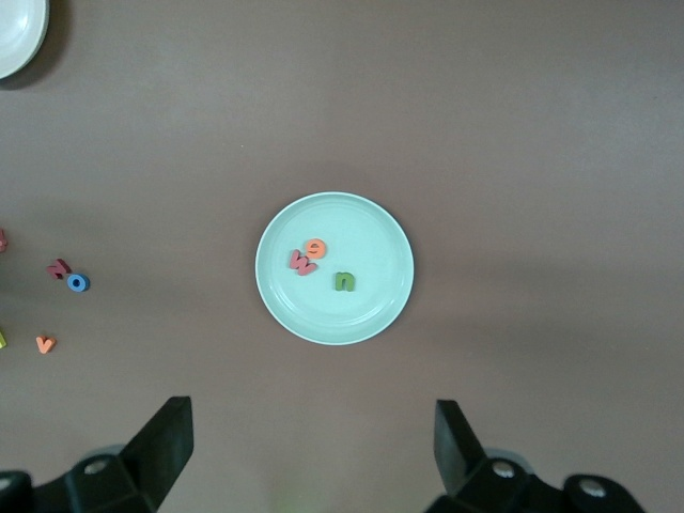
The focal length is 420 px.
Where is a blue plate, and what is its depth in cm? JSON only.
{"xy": [367, 243], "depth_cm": 52.6}
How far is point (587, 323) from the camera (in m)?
0.540
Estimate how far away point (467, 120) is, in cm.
49.1
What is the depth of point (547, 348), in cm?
55.2
